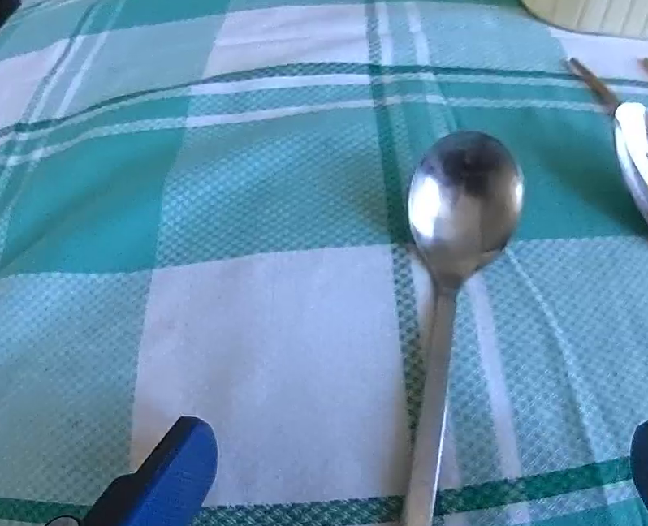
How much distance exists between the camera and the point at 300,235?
0.161 m

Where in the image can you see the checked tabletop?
(182, 231)

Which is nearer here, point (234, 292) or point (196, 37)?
point (234, 292)

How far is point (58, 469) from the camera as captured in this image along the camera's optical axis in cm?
12.2

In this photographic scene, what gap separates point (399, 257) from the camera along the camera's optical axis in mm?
153

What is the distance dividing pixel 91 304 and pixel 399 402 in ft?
0.335

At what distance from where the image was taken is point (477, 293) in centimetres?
14.5

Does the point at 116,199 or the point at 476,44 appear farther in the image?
the point at 476,44

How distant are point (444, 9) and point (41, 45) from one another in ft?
0.820

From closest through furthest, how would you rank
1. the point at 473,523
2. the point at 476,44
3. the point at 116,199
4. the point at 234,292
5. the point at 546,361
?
the point at 473,523 < the point at 546,361 < the point at 234,292 < the point at 116,199 < the point at 476,44

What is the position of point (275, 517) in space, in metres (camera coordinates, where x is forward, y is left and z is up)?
(0.112, 0.014, -0.062)

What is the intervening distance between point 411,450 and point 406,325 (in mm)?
37

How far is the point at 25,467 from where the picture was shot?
0.399 ft

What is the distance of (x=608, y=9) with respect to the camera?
0.716ft

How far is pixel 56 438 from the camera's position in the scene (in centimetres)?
12.7

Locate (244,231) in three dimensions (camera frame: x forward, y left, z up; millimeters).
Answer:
(164, 26, 10)

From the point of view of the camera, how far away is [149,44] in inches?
9.57
